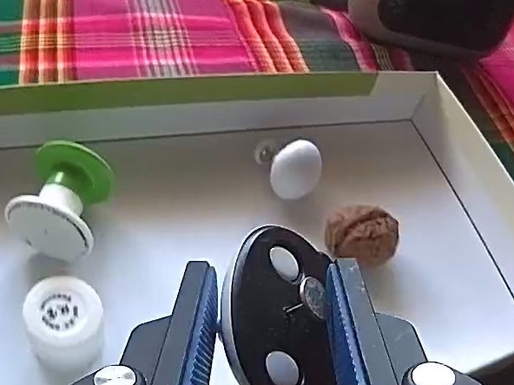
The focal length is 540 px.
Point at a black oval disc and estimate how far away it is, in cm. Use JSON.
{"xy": [276, 318], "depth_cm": 10.5}
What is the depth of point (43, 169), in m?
0.185
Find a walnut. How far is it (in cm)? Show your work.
Pixel: (361, 233)
Endpoints: (324, 227), (398, 242)
Size in pixels = sqrt((398 - 324)**2 + (242 - 227)**2) = 76 px
True size ~ 3.0 cm
Depth = focal length * true size / size in pixels = 540 * 3.0 / 76 = 21.3 cm
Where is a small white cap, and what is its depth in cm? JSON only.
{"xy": [63, 318], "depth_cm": 15.1}
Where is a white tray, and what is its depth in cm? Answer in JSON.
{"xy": [487, 157], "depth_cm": 23.4}
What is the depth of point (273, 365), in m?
0.100
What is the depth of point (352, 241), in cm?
19.8
